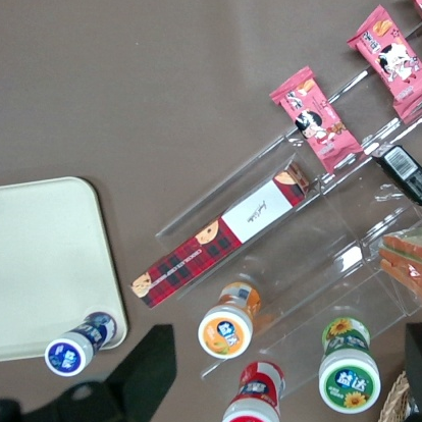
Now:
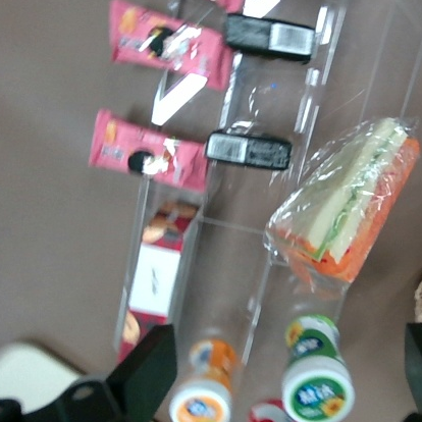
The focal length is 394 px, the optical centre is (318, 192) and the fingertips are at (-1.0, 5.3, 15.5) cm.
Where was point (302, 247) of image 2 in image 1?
out of view
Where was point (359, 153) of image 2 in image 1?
out of view
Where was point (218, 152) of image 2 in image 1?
[392, 161]
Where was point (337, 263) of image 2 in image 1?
out of view
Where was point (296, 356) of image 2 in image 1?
[348, 344]
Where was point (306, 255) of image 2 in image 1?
out of view
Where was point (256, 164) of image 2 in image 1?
[410, 188]
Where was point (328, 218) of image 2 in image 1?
out of view
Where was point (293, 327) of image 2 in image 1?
[342, 321]
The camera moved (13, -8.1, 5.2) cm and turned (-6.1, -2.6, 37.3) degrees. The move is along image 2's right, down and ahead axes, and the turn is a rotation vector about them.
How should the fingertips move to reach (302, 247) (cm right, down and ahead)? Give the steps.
Match in image 1: out of view, so can't triangulate
Depth by eye ~ 25.0 cm
Right of the camera = (x - centre x) * depth / focal length = (302 - 318) * 25.0 / 394 = -1.0 cm
Down from the camera = (y - centre y) * depth / focal length = (247 - 192) * 25.0 / 394 = 3.5 cm
From the fingertips = (right, down, depth) - fingertips = (-1.0, 3.5, 25.0) - (-1.0, 5.3, 15.5) = (0.0, -1.8, 9.5) cm
Would closing now pinch that exact spot? no
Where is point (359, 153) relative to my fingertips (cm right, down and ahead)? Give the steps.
Match in image 1: out of view, so can't triangulate
Depth by eye ~ 29.3 cm
Right of the camera = (x - centre x) * depth / focal length = (359 - 318) * 29.3 / 394 = 3.0 cm
Down from the camera = (y - centre y) * depth / focal length = (153 - 192) * 29.3 / 394 = -2.9 cm
From the fingertips = (right, down, depth) - fingertips = (3.0, -2.9, 29.3) - (-1.0, 5.3, 15.5) = (4.0, -8.2, 13.8) cm
Would closing now pinch that exact spot? no
